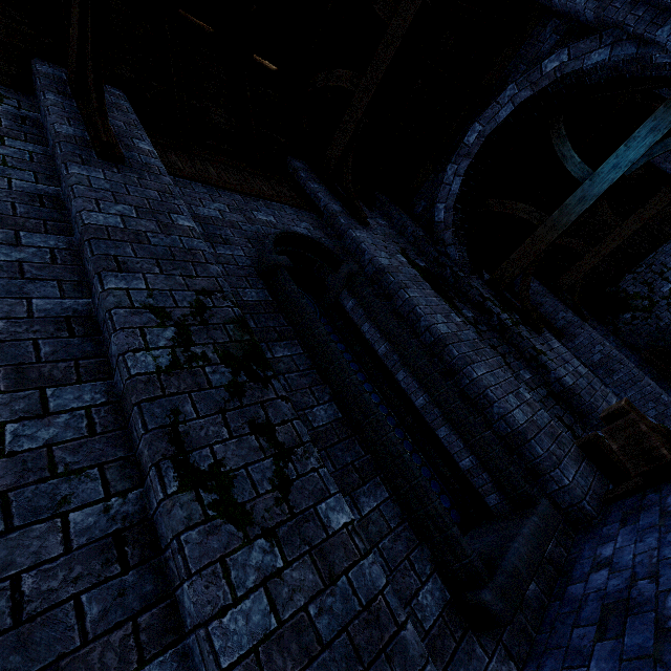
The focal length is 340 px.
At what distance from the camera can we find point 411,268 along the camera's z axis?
5934mm

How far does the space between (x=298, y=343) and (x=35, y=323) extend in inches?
79.0

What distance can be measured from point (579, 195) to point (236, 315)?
7.39 m

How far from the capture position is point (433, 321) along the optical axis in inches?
191

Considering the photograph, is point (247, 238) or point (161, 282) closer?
point (161, 282)

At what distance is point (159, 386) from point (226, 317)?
0.85 metres

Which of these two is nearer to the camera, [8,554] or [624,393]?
[8,554]

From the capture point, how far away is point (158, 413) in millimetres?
1909

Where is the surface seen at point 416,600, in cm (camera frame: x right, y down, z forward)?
(54, 177, 224)

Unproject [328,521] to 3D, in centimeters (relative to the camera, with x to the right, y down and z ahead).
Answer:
(-4, 111, 199)

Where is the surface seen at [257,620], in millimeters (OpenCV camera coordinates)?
(-351, 1279, 1508)

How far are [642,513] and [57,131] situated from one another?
674 cm

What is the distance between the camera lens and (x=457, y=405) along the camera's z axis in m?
3.69

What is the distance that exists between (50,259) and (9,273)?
30cm

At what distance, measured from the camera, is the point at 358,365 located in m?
4.45

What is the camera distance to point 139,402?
1915mm

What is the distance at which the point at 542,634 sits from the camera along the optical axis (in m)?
2.49

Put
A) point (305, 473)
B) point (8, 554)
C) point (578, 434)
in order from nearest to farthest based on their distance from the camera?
point (8, 554)
point (305, 473)
point (578, 434)

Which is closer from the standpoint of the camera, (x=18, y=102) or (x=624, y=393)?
(x=18, y=102)

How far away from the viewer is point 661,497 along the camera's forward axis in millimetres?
3242

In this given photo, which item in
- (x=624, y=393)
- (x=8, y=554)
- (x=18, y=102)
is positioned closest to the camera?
(x=8, y=554)

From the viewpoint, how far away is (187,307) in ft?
8.43

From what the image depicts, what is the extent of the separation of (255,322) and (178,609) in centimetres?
222
